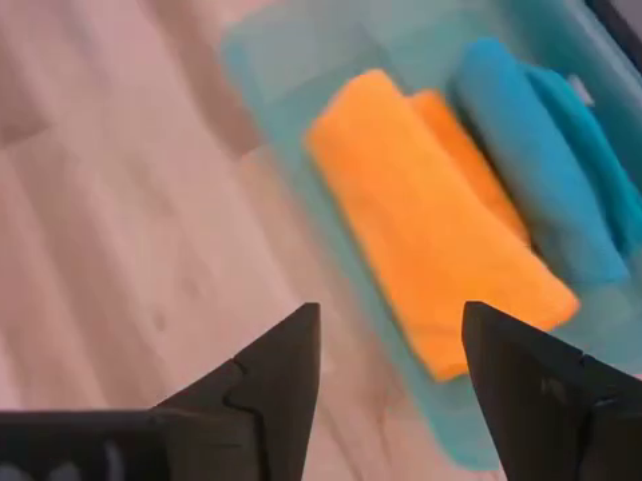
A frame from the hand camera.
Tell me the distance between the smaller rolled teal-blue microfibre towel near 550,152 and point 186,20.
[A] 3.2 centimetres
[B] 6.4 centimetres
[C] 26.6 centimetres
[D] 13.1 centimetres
C

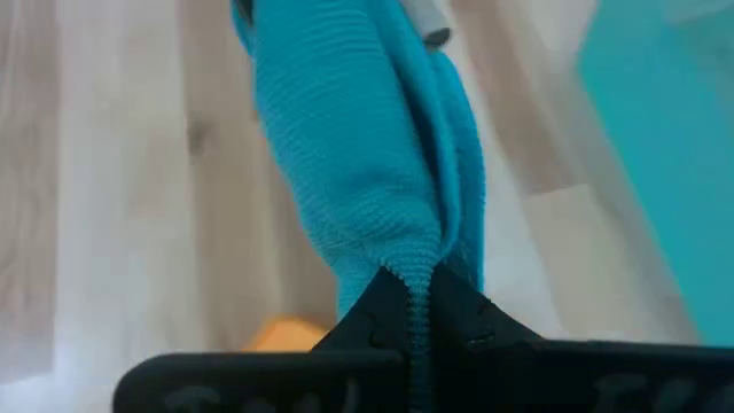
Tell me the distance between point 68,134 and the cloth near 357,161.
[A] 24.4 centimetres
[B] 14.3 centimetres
A

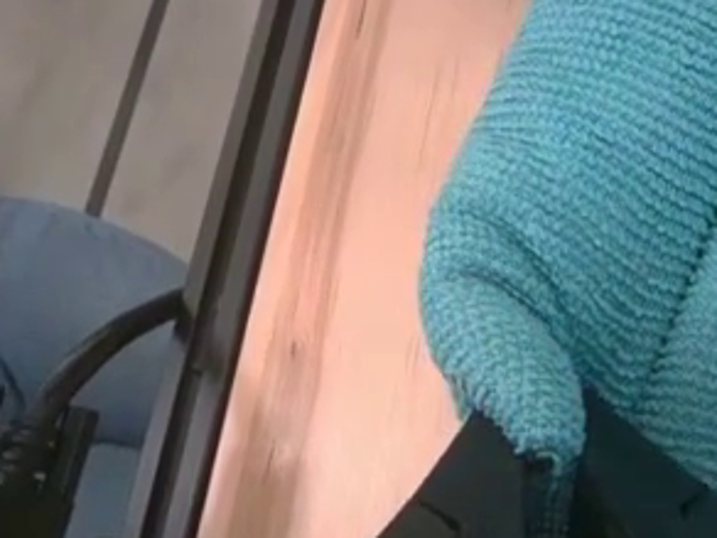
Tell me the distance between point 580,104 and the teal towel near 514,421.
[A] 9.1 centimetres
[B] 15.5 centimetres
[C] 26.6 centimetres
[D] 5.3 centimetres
D

